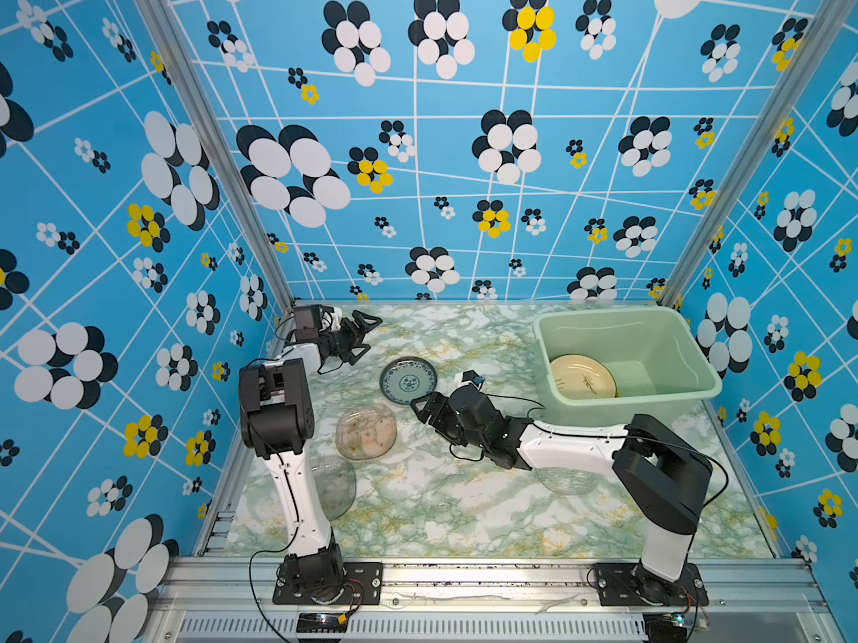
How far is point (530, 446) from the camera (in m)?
0.620
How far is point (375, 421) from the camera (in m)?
0.974
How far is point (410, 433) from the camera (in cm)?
95.4
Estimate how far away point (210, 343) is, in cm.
91.2
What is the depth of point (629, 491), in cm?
48.8
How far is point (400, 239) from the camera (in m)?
1.101
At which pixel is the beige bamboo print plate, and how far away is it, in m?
(576, 375), 1.013 m
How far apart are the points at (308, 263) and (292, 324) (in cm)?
19.3
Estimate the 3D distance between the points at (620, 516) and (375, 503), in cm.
52.3
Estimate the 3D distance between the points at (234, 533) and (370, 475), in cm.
29.3
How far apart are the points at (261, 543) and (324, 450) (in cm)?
21.8
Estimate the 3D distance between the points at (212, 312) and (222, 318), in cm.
4.0
